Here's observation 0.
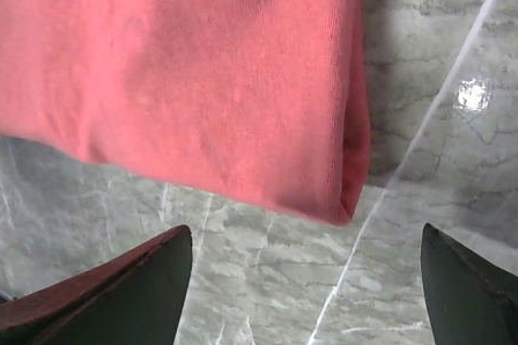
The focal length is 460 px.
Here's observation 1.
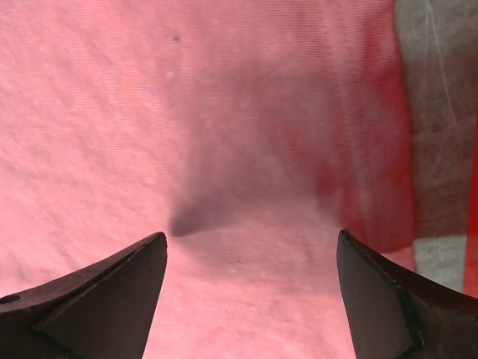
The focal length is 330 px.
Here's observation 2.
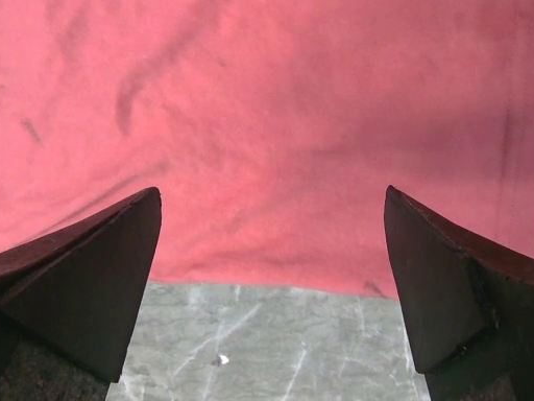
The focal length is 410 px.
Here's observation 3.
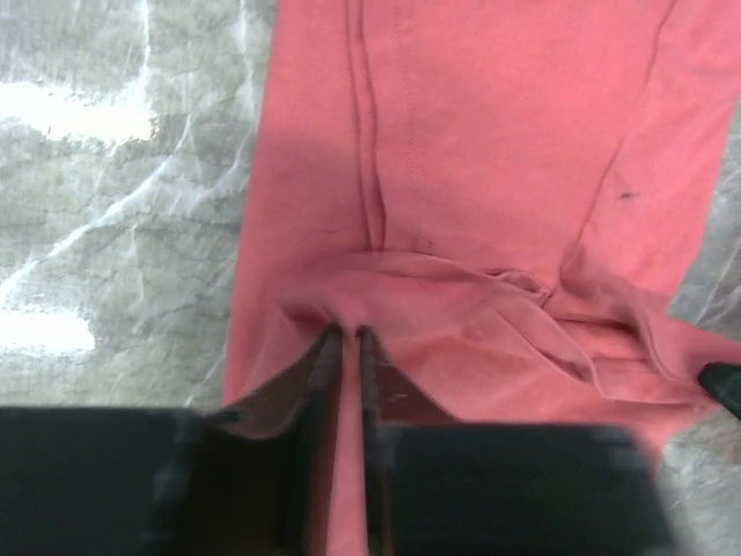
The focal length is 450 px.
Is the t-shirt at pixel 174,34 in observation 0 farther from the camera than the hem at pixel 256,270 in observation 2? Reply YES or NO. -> NO.
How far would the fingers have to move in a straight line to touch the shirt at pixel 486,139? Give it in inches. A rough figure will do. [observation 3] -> 4 inches.
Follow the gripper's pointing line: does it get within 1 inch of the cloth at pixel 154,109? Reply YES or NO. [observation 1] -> NO.
